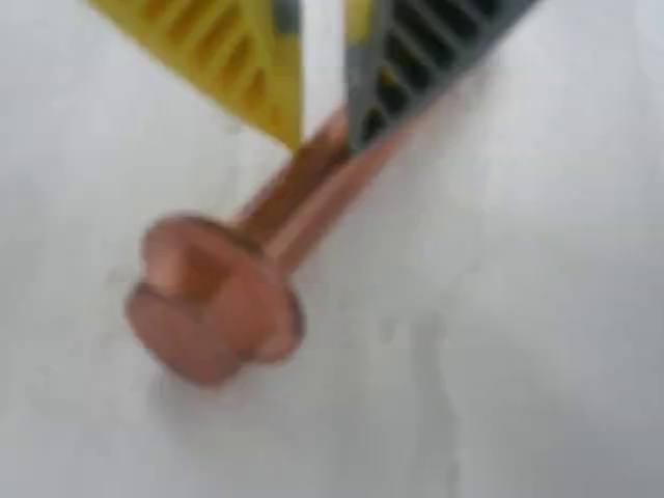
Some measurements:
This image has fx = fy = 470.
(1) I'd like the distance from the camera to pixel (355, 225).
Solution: 12.4 centimetres
